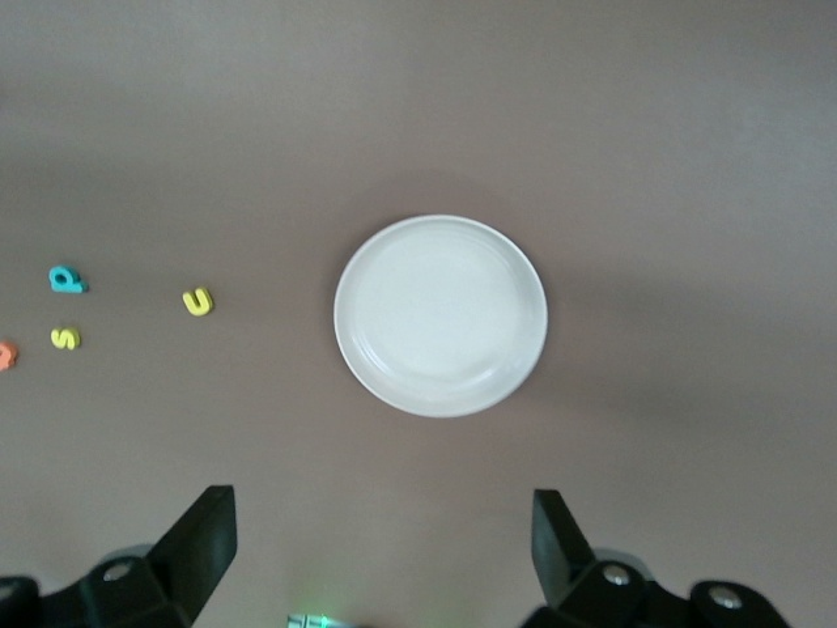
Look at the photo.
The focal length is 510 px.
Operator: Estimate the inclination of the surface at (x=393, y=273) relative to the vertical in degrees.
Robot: 87 deg
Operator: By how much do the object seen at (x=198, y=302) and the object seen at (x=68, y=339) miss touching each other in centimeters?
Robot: 13 cm
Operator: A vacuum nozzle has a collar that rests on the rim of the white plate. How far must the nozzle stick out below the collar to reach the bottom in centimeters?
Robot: 2 cm
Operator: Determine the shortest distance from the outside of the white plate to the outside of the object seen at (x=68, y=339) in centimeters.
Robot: 28 cm
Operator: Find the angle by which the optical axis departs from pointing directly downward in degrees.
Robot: 19 deg
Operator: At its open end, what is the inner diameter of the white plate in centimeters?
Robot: 19 cm
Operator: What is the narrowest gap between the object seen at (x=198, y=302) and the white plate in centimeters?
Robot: 13 cm
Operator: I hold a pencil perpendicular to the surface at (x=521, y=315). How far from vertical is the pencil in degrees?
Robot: 23 deg
